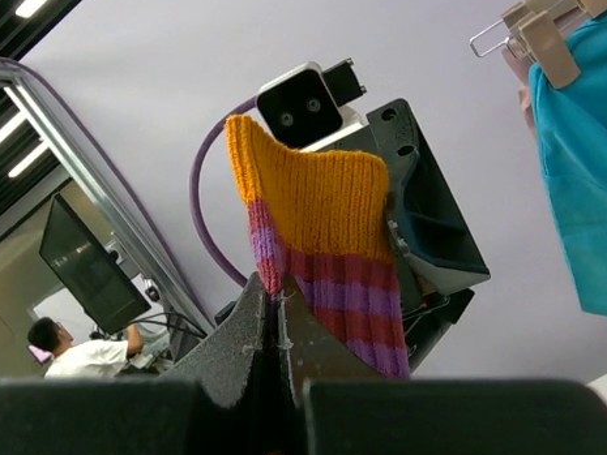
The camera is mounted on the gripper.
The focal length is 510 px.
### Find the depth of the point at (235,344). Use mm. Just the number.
92

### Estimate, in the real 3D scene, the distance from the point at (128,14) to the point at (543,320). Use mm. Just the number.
801

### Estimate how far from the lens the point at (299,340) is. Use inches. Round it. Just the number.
4

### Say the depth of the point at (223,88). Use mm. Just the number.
776

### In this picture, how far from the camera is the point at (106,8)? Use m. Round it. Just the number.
0.77

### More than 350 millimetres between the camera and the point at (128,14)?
yes

